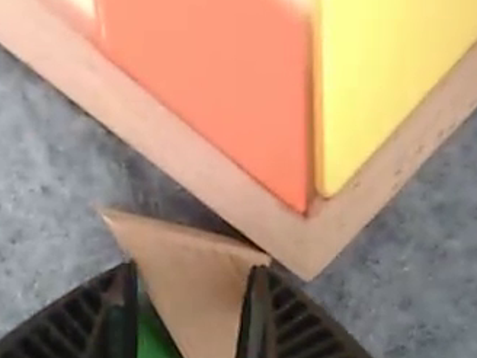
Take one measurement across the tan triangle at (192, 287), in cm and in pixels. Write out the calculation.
Actual size: about 2.2 cm
Edges: (156, 309), (258, 250)
Apparent size = sqrt((258 - 156)^2 + (309 - 250)^2) = 118 px
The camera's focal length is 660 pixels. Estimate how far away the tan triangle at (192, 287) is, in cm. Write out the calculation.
Depth = focal length * actual size / apparent size = 660 * 2.2 / 118 = 12.3 cm
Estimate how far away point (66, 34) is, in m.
0.11
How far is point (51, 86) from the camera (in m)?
0.12
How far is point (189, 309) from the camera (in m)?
0.12
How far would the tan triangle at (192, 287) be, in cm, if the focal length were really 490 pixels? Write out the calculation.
Depth = focal length * actual size / apparent size = 490 * 2.2 / 118 = 9.1 cm
